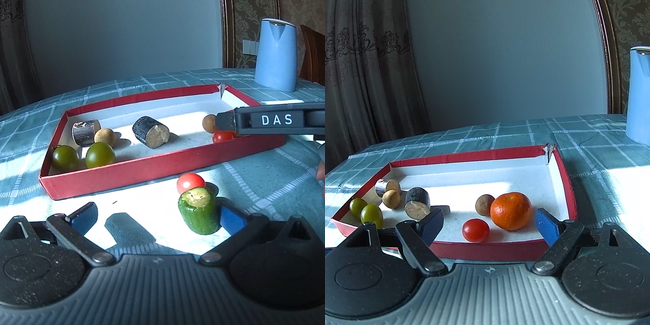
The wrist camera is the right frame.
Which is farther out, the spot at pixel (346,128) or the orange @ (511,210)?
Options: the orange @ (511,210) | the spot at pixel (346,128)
the spot at pixel (346,128)
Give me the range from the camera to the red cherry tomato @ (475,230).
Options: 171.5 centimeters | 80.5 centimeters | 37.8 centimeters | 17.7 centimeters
17.7 centimeters
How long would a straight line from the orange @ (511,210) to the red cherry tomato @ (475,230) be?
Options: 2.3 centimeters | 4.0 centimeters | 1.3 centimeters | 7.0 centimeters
4.0 centimeters
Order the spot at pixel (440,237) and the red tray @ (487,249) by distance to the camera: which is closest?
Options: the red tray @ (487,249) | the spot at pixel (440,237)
the red tray @ (487,249)
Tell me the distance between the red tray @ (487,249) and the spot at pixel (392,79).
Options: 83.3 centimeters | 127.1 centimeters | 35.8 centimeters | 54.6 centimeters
127.1 centimeters
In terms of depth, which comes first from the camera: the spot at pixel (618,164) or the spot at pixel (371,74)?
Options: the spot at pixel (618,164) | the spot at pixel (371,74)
the spot at pixel (618,164)
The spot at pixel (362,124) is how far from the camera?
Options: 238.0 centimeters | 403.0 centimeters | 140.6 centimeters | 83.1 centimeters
83.1 centimeters
